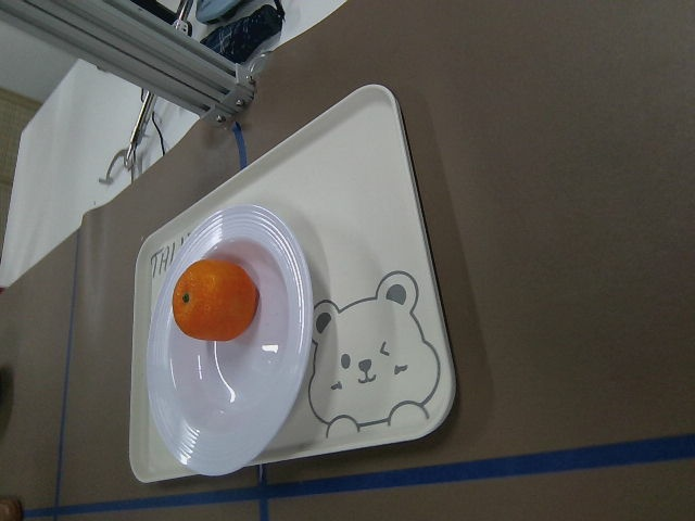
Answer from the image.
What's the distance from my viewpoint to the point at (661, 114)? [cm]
26.2 cm

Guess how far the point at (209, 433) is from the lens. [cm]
42.6 cm

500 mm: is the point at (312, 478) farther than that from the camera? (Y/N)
N

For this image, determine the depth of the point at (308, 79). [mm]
466 mm

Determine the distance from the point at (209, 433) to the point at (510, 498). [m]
0.258 m

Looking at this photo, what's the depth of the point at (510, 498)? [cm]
27.1 cm

